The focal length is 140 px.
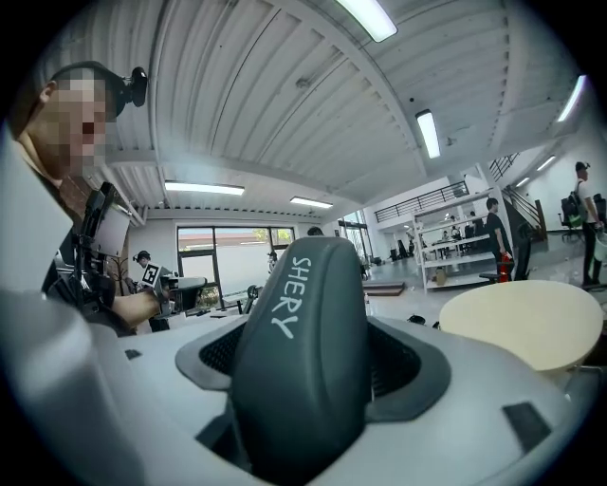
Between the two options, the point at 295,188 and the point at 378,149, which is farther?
the point at 295,188

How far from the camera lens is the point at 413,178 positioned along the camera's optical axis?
3.005 meters

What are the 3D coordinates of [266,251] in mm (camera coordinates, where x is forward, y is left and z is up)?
(4307, 1232, -110)

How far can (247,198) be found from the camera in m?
3.029

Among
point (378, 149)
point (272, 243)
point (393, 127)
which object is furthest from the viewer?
point (272, 243)

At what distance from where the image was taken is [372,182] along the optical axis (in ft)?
10.592

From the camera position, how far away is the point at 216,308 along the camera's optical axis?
124.03 inches

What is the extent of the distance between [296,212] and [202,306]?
3790 mm

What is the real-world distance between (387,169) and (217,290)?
16.328 ft

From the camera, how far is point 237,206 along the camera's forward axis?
3.281 metres

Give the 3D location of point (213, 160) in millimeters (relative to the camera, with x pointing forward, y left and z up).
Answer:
(1601, 1295, 1208)

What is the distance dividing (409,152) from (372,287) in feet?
11.432

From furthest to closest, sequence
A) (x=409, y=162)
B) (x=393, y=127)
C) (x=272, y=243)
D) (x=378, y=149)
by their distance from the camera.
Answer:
(x=272, y=243) → (x=409, y=162) → (x=378, y=149) → (x=393, y=127)

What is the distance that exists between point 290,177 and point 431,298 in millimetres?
3714

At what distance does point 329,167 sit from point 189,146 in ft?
7.464

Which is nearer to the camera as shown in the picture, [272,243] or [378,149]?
[378,149]

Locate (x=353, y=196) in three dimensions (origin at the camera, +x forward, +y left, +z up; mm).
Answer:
(3829, -1322, 1441)

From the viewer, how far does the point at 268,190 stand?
2873mm

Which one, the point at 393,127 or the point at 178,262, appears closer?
the point at 393,127

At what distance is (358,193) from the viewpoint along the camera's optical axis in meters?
3.741

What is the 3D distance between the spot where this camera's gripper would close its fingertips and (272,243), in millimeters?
4469

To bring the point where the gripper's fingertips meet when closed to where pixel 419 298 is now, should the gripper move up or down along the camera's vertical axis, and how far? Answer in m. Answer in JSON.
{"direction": "down", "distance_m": 1.056}

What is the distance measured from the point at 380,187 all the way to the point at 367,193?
416 mm

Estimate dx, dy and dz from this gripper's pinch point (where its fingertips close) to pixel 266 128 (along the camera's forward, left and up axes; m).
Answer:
(1.317, 0.496, 1.519)

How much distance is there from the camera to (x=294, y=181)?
97.41 inches

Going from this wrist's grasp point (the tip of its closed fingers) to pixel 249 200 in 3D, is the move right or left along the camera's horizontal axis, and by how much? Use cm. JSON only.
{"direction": "left", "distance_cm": 134.0}

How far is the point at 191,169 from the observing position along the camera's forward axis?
5.495 feet
